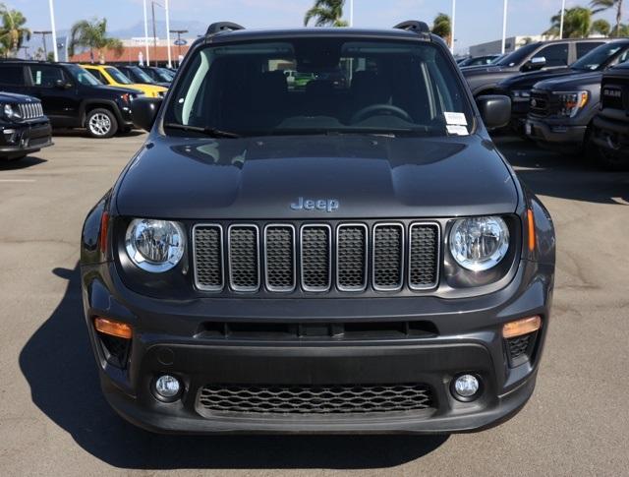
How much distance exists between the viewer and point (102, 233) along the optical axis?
282 centimetres

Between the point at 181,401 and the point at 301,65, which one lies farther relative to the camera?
the point at 301,65

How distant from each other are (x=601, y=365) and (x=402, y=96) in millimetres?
1890

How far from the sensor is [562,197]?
8477 mm

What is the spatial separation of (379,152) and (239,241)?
891mm

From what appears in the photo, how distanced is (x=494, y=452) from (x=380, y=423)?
0.77 meters

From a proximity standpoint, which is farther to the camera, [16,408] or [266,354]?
[16,408]

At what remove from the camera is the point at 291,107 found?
3.84 meters

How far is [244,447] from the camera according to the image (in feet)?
10.2

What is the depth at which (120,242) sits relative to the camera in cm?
272

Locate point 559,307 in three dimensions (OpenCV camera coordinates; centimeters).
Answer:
(172, 48, 486)

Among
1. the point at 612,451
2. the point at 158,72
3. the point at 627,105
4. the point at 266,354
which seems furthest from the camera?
the point at 158,72

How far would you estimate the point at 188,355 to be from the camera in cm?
253

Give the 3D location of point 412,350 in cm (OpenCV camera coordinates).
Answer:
(35, 40, 250)

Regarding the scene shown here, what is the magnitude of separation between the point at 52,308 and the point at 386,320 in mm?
3177

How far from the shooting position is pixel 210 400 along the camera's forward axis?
268 cm

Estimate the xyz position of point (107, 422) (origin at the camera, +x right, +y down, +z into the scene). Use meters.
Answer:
(-1.00, 0.89, 3.34)

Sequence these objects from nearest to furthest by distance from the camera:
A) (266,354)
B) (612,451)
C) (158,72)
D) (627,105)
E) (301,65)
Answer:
1. (266,354)
2. (612,451)
3. (301,65)
4. (627,105)
5. (158,72)

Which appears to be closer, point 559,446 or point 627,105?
point 559,446

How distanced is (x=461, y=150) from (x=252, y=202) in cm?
116

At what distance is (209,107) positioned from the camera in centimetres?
396

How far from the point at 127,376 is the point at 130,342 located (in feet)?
0.47

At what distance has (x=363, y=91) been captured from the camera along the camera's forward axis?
12.9 ft
